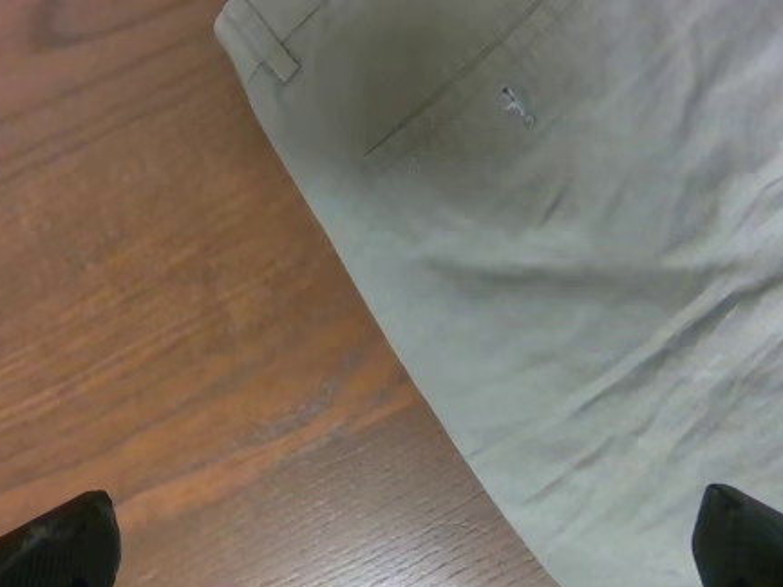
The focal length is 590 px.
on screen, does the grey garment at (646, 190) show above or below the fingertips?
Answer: Above.
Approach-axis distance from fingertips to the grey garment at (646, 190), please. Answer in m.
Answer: 0.181 m.
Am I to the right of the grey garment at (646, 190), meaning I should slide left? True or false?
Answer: False.
